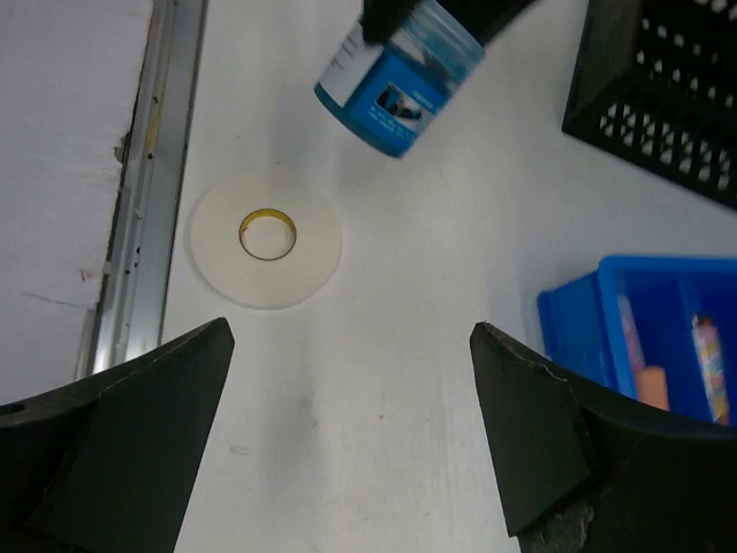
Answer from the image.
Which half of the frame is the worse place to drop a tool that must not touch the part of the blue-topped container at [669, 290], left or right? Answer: right
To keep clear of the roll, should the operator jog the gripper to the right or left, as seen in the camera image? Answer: right
